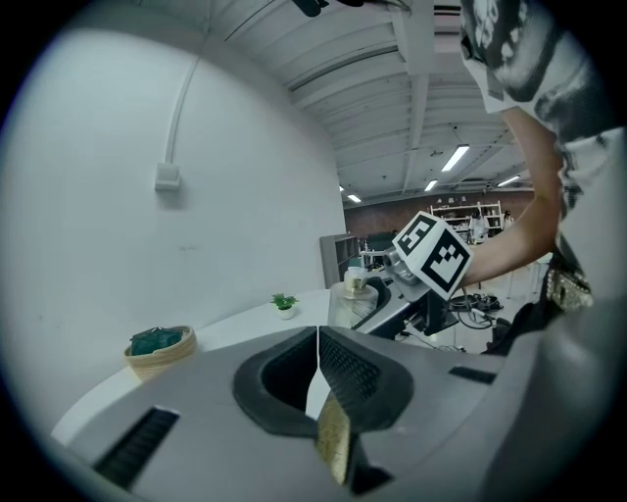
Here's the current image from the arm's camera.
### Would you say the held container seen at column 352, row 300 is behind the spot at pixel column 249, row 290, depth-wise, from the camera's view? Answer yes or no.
No

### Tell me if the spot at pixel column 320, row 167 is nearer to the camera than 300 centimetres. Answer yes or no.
Yes

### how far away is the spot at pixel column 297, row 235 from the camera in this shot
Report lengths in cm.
106.6 centimetres

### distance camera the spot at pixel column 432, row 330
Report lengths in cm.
15.0 centimetres

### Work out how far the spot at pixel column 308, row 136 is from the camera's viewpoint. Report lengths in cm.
133.9 centimetres

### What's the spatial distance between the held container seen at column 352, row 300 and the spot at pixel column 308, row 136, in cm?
173.3 centimetres

